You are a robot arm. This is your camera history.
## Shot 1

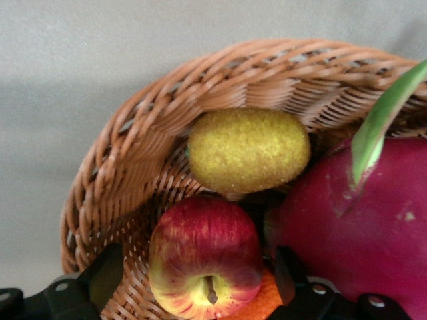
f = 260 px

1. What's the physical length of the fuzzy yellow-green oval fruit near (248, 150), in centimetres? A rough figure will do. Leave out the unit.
6
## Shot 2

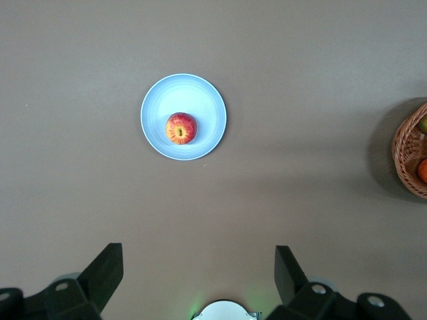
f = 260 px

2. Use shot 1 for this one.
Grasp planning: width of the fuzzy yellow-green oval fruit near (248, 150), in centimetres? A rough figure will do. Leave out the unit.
4
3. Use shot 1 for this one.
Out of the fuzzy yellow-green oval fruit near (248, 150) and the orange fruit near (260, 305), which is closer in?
fuzzy yellow-green oval fruit
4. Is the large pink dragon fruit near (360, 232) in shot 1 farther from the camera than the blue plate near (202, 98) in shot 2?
nope
